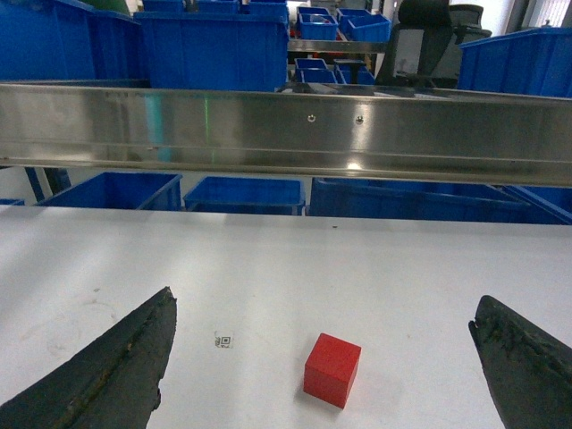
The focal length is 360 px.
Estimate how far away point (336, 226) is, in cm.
52.0
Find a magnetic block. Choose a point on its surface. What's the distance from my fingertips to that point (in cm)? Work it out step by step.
Where the fingertips would meet: at (325, 303), depth: about 10.1 cm
Magnetic block: at (332, 368), depth: about 27.4 cm
Forward = object depth - fingertip depth = 27.4 - 10.1 = 17.3 cm
Right of the fingertips: about 2.1 cm
Down from the fingertips: about 8.9 cm
Total distance = sqrt(forward^2 + right^2 + down^2) = sqrt(17.3^2 + 2.1^2 + 8.9^2) = 19.6 cm
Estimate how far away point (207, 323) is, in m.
0.356
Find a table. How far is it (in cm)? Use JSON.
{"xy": [375, 269], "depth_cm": 44.0}
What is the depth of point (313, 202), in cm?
82.6
